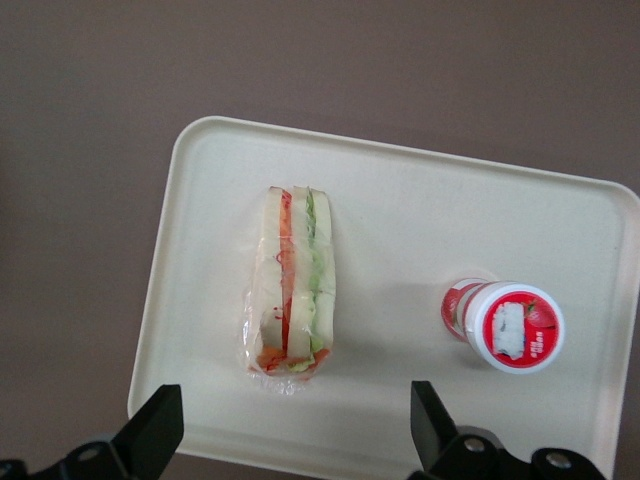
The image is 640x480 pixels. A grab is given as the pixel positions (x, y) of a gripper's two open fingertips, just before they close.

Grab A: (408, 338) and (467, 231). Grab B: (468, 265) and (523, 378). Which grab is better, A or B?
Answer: B

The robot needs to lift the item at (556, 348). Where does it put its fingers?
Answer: [[478, 375], [517, 268]]

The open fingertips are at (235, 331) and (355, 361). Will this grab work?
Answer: Yes

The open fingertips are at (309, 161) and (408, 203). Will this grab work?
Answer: No

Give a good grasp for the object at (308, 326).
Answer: [[235, 275], [362, 335]]

